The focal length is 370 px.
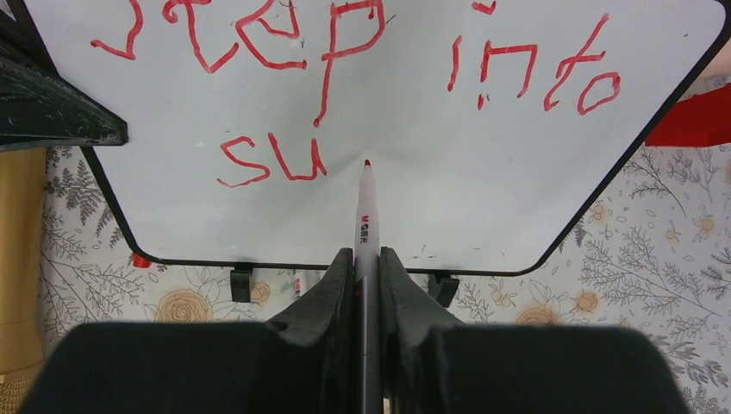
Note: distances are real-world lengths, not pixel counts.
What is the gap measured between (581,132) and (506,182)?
4.8 centimetres

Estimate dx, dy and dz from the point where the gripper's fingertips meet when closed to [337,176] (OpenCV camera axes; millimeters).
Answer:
(-17, -38, 65)

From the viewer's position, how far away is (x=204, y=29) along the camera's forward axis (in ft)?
0.497

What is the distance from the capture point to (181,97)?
0.172 meters

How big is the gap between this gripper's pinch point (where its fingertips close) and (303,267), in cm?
13.7

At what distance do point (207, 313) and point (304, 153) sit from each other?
163 mm

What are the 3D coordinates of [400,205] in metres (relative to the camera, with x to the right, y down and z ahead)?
(0.020, -0.004, 0.235)

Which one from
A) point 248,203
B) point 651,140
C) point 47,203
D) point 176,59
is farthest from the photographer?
point 651,140

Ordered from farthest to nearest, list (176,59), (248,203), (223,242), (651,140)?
1. (651,140)
2. (223,242)
3. (248,203)
4. (176,59)

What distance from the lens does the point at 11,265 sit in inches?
9.38

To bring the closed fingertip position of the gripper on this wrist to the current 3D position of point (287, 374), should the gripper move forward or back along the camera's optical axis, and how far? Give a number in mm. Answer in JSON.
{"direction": "back", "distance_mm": 102}

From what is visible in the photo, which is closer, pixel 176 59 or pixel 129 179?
pixel 176 59

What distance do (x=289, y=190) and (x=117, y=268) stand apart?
0.160 metres

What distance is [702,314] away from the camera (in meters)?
0.346

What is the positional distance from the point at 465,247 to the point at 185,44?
0.211 metres

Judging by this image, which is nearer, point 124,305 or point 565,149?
point 565,149

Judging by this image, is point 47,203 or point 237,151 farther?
point 47,203

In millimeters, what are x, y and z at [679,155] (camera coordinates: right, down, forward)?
(294, -53, 348)

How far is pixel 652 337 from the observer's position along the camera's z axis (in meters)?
0.338

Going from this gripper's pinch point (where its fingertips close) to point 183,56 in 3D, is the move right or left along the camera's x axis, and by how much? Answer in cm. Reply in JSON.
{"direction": "left", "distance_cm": 7.9}

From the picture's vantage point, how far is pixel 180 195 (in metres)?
0.216

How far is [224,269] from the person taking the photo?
28.6cm

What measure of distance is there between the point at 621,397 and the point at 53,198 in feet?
1.145

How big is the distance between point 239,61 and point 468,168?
0.132m

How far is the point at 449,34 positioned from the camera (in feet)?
0.522

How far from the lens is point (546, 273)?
1.064 ft

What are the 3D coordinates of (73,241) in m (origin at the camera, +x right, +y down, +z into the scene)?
(-0.218, 0.022, 0.271)
